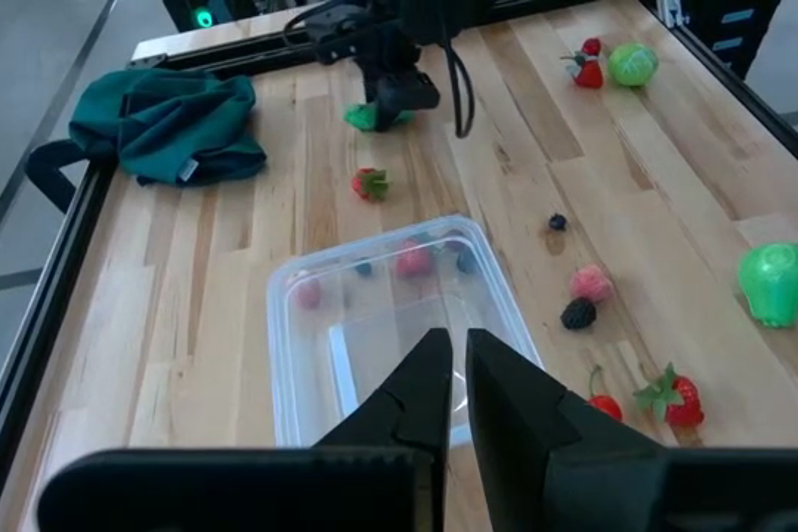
The TCP must translate sideways to align with the small dark berry @ column 577, row 318, by 111 mm right.
The Euclidean distance from the gripper fingertips to the red strawberry @ column 415, row 259 is 342 mm.
The lateral shift required before the jaws line up with the container @ column 361, row 296 is 67 mm left.
The approach depth from the fingertips to the small dark berry @ column 577, row 318 is about 244 mm.
